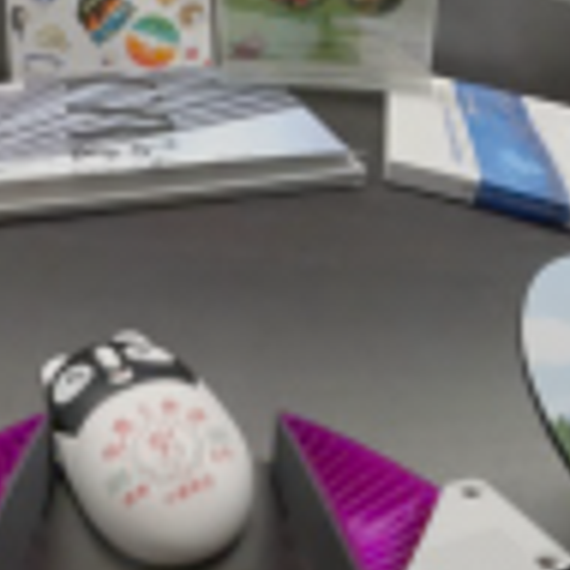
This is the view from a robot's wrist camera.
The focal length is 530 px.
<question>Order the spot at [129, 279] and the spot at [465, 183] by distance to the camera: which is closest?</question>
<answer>spot at [129, 279]</answer>
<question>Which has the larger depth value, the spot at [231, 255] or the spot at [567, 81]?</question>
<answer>spot at [567, 81]</answer>
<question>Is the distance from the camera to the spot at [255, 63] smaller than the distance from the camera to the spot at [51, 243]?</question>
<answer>No</answer>
